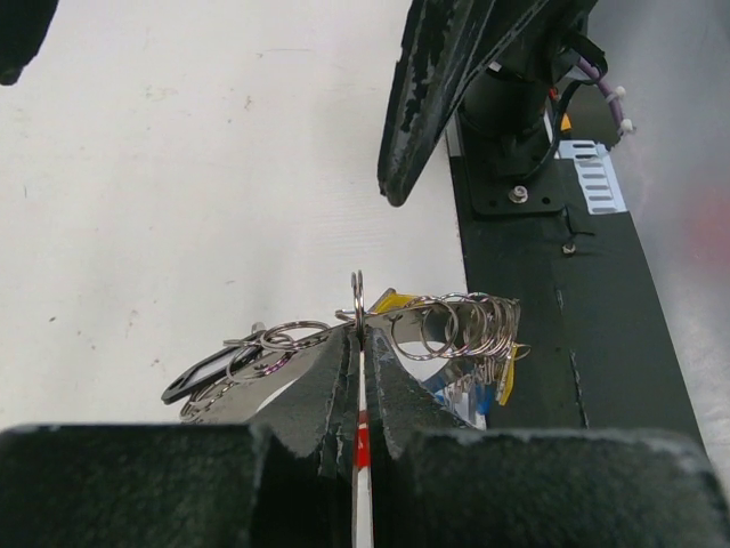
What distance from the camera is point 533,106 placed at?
358 mm

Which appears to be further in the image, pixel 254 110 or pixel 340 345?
pixel 254 110

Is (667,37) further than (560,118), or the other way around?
(667,37)

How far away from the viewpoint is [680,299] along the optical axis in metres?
0.333

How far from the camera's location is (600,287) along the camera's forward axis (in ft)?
1.110

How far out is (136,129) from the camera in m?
0.420

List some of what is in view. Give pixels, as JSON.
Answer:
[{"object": "keyring", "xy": [461, 324]}]

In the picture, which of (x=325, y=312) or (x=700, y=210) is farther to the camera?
(x=700, y=210)

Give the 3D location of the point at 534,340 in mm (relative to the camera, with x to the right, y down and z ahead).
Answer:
(111, 44, 323)

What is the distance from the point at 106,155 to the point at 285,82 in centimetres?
16.3

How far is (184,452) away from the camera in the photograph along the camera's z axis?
3.3 centimetres

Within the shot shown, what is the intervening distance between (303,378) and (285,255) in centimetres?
26.5

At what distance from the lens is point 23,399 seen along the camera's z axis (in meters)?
0.317

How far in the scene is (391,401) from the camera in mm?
88

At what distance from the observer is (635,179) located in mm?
381

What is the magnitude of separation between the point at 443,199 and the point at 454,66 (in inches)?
11.41

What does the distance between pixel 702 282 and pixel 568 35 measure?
190 millimetres

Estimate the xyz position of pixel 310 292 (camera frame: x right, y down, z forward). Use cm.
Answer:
(-3.7, 1.3, 34.5)
